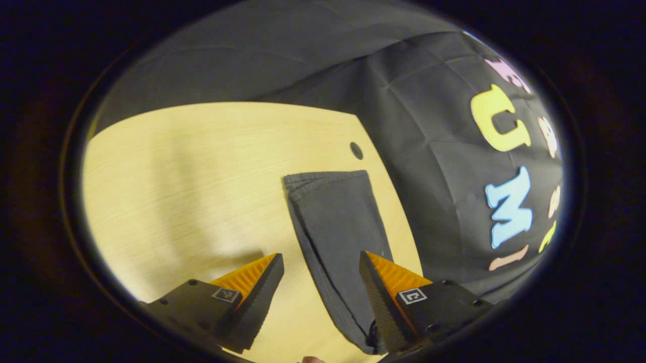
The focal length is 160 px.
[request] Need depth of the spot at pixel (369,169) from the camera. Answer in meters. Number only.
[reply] 0.501
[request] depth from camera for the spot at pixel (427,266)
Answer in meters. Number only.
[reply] 0.670
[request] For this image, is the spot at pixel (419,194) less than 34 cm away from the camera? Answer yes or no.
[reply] no
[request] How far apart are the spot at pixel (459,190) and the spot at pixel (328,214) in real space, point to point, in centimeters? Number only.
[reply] 68.6
